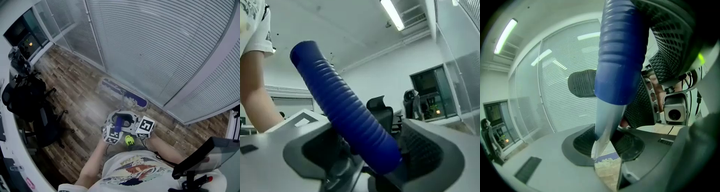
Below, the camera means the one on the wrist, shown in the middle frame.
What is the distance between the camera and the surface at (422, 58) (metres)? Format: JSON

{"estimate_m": 3.03}

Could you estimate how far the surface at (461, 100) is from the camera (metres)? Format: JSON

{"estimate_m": 1.94}

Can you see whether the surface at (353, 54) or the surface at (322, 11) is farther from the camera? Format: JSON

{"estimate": "surface at (353, 54)"}

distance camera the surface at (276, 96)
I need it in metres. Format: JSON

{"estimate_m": 3.83}

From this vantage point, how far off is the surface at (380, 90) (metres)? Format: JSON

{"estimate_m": 4.03}

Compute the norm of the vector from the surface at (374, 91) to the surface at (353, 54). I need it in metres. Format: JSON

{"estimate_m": 1.97}

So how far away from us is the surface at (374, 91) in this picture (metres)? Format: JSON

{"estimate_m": 4.20}

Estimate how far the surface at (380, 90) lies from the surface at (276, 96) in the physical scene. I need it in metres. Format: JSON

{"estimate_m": 4.14}

